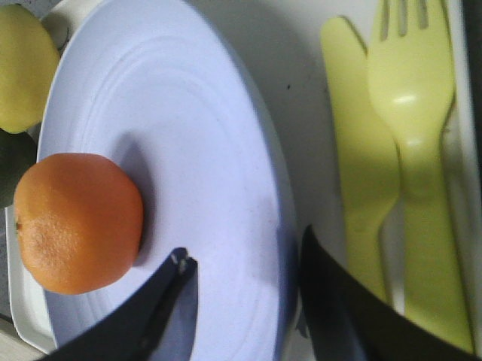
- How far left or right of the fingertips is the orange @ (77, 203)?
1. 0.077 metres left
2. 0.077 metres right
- 1
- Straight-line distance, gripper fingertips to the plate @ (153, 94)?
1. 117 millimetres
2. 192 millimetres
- 1
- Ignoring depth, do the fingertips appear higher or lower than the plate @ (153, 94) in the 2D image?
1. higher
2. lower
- 2
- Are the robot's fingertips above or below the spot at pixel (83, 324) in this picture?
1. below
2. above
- 2
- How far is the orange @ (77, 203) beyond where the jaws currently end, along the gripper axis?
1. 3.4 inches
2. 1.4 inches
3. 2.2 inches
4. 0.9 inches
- 3
